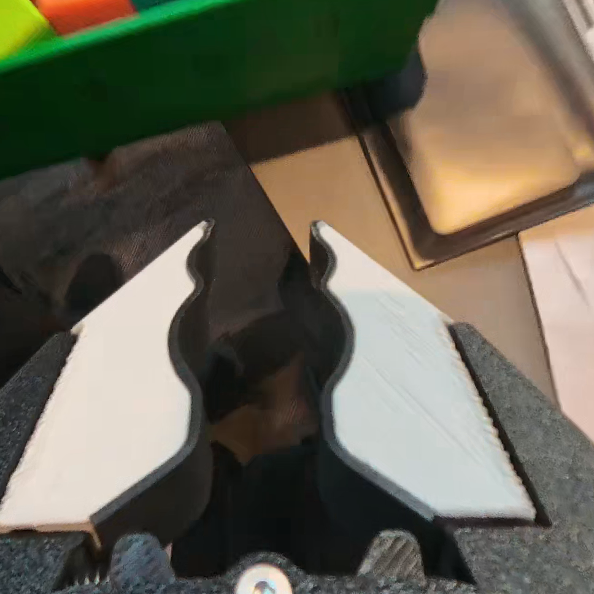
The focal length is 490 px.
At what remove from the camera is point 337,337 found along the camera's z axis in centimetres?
9.9

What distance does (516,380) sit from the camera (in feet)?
0.284

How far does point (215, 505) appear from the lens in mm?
376

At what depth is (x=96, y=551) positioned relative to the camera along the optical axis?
6.3 cm

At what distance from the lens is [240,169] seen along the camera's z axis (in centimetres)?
104.8

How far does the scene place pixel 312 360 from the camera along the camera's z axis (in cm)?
101.3

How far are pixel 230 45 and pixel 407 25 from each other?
0.071 meters

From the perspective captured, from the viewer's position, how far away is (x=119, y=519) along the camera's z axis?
6.3 centimetres

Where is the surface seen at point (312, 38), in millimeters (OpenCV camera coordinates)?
(5, -100, 187)

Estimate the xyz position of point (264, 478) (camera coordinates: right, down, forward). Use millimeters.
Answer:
(-26, 136, 379)

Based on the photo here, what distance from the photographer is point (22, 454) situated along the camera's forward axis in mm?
69

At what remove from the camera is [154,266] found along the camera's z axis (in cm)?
11.2

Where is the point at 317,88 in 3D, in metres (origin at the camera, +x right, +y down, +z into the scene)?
(0.009, -0.101, 0.235)
